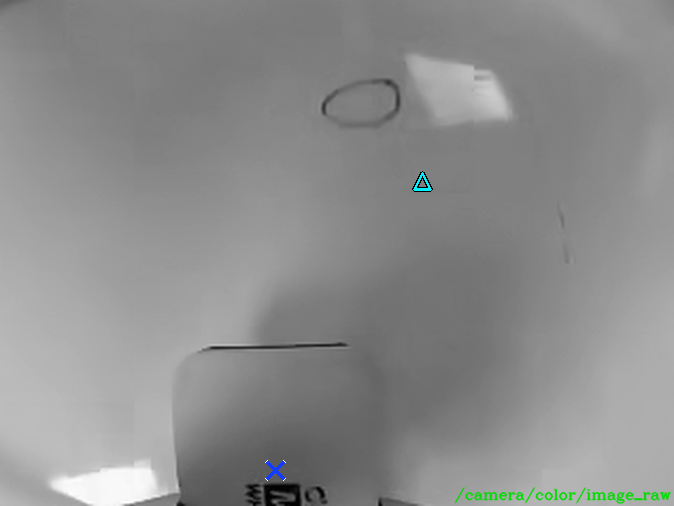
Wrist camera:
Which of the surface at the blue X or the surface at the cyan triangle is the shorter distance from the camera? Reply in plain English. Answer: From the camera's viewpoint, the closer of the surface at the blue X and the surface at the cyan triangle is the surface at the blue X.
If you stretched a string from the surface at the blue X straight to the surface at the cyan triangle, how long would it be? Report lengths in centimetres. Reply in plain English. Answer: A string stretched from the surface at the blue X to the surface at the cyan triangle would measure 14.1 cm.
